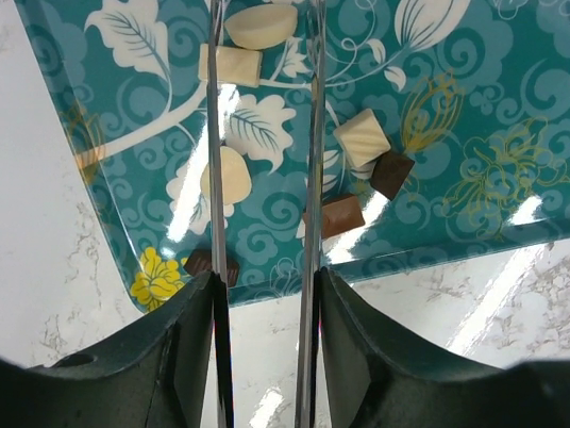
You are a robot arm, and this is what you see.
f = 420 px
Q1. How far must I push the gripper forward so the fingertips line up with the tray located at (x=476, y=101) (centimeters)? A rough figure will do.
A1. Approximately 14 cm.

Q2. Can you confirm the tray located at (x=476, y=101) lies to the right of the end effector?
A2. Yes.

